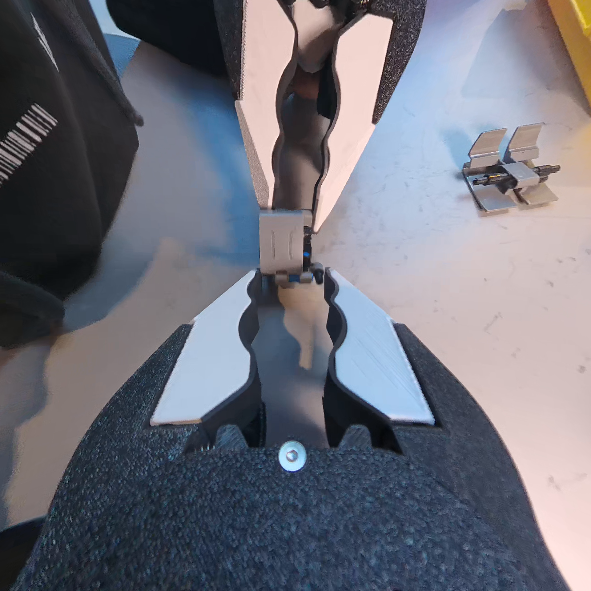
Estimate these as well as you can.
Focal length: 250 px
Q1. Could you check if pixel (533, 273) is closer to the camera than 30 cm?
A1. Yep.

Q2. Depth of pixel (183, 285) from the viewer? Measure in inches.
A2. 6.5 in.

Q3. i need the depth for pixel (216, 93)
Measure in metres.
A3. 0.214 m.

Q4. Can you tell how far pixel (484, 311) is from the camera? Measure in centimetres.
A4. 16.0 cm.

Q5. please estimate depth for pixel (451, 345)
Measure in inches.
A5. 6.1 in.

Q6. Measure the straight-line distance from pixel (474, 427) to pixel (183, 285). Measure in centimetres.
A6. 16.2 cm.

